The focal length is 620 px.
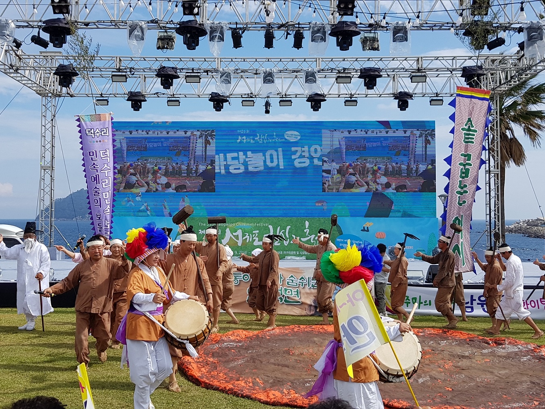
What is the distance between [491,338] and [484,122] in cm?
558

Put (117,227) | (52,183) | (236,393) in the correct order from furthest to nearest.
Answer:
(117,227) > (52,183) > (236,393)

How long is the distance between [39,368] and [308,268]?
21.5ft

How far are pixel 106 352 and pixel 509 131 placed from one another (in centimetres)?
1712

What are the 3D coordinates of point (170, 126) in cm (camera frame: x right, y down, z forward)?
(-379, -289, 2289)

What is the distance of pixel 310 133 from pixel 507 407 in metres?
17.9

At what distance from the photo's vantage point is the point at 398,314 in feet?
37.7

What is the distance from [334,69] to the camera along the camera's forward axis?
1620 cm

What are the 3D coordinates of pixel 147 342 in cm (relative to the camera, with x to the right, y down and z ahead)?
(-108, 119, 533)

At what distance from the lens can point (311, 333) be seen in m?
9.63

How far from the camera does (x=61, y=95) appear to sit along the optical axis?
18049 millimetres

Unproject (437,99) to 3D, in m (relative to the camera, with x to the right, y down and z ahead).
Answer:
(4.57, -2.90, 17.01)

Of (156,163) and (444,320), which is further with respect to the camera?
(156,163)

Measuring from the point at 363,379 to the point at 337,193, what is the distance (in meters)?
18.6

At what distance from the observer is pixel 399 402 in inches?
223

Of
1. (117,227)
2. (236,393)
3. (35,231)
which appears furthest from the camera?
(117,227)

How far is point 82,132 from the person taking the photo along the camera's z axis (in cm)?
1302

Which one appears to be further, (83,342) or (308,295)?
(308,295)

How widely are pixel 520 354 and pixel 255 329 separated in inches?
164

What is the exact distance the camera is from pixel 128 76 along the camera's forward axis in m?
16.6

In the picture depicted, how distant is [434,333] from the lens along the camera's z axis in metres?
9.72

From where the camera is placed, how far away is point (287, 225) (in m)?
22.5
